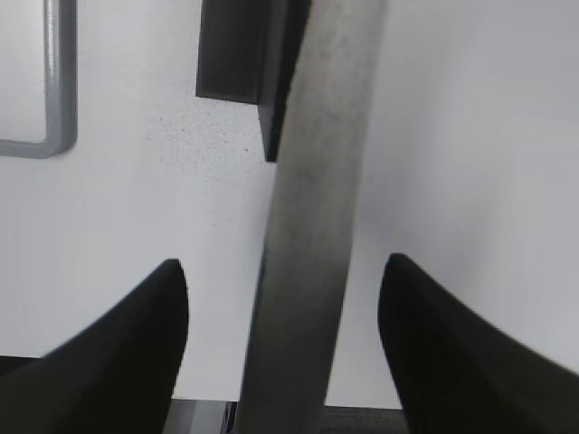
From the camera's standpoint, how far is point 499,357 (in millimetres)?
74

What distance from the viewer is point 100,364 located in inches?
2.86

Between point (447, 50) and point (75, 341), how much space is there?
0.202 metres

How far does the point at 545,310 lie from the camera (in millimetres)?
275

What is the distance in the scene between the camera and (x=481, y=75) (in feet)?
0.725

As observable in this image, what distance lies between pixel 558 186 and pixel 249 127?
172mm

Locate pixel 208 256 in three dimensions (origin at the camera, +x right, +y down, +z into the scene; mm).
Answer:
(-45, 30, 241)

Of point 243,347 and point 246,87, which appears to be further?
point 243,347

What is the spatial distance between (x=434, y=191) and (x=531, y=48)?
0.083m

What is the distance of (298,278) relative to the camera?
0.089 m

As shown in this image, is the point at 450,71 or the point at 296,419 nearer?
the point at 296,419

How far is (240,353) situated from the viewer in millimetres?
266

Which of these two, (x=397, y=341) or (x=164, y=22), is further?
(x=164, y=22)

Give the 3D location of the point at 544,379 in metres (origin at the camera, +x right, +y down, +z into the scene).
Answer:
(0.038, 0.027, 0.067)

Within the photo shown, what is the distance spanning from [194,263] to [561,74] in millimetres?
212

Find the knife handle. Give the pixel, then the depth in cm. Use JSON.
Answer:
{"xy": [312, 217], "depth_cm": 8.6}

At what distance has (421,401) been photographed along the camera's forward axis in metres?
0.095

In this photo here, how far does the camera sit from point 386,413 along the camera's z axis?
29.4 cm
